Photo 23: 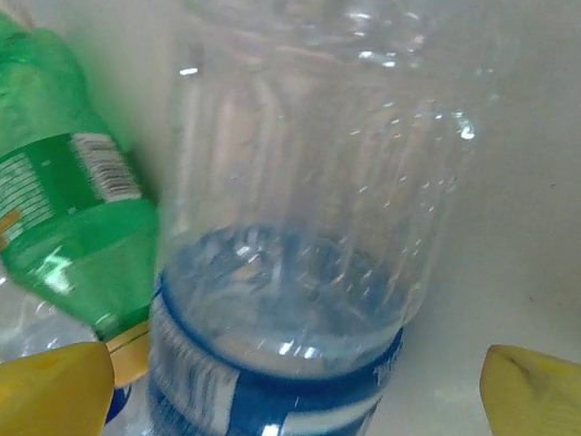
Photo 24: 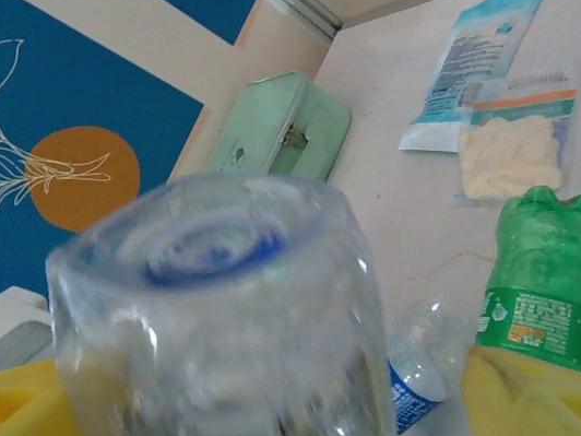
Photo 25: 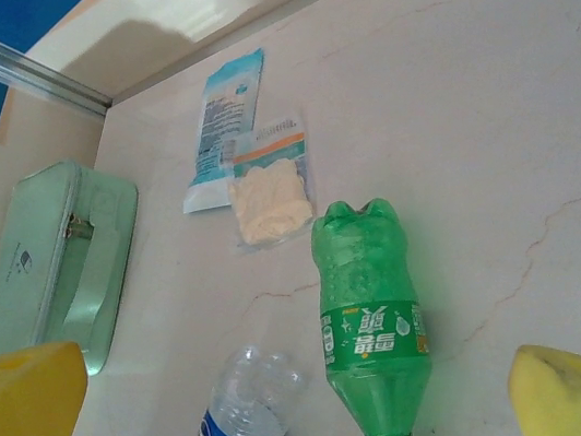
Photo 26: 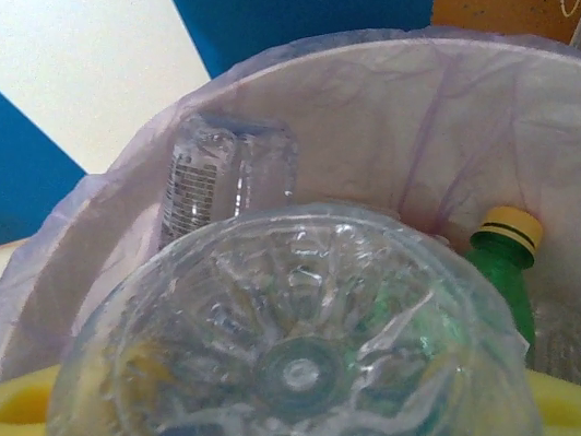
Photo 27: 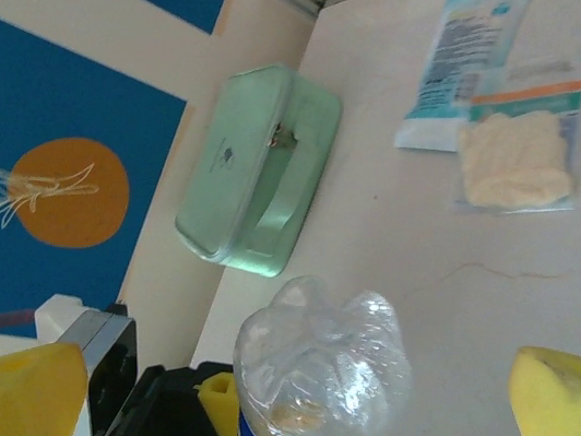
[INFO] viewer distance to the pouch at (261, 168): 19.0 inches
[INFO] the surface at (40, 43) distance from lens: 21.7 inches
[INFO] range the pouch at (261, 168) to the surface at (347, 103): 5.5 inches
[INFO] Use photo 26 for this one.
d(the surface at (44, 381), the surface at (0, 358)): 3.6 inches
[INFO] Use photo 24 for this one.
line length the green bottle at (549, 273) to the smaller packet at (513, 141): 5.7 inches
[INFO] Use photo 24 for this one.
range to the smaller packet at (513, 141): 13.3 inches
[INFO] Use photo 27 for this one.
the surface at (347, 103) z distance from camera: 20.7 inches
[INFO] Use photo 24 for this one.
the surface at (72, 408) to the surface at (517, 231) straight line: 10.1 inches
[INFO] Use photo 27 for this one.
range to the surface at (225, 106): 24.5 inches
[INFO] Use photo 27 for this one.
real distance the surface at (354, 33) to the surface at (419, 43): 5.4 inches
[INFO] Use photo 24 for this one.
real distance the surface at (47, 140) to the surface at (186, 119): 7.9 inches
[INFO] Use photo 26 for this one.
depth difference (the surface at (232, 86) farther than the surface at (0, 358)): 1.5 inches
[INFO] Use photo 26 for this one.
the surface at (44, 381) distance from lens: 2.9 inches
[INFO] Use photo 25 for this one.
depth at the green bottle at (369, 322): 9.3 inches
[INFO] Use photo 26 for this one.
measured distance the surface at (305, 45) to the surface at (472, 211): 5.4 inches
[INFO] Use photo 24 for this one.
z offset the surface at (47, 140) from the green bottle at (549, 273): 14.3 inches
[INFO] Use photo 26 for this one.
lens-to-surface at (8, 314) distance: 5.8 inches
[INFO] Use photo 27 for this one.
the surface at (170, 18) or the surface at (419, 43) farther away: the surface at (170, 18)
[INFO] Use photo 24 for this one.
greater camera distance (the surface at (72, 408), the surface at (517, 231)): the surface at (517, 231)
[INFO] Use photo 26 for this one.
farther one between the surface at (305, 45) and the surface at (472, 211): the surface at (472, 211)
